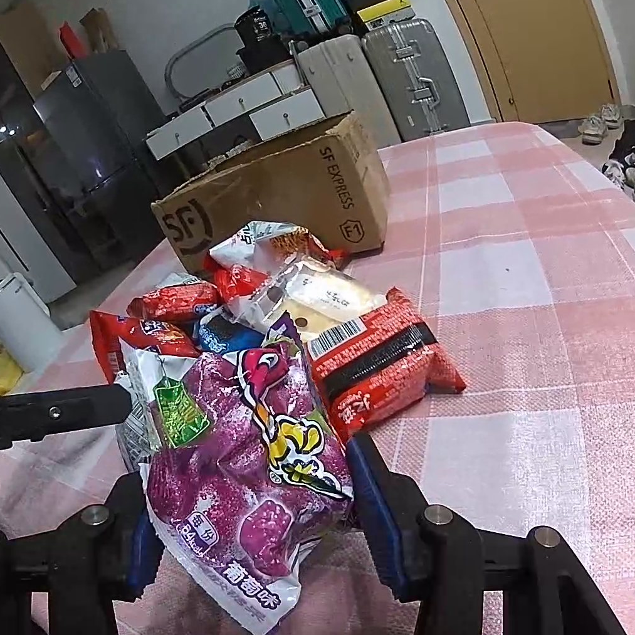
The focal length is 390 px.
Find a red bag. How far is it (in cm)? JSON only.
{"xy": [380, 362], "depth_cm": 18.2}
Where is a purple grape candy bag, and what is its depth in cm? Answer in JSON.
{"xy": [245, 483], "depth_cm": 9.4}
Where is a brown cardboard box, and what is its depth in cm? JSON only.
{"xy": [318, 178], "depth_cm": 29.6}
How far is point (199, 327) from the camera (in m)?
0.306
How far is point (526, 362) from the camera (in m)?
0.170
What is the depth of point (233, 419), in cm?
10.2
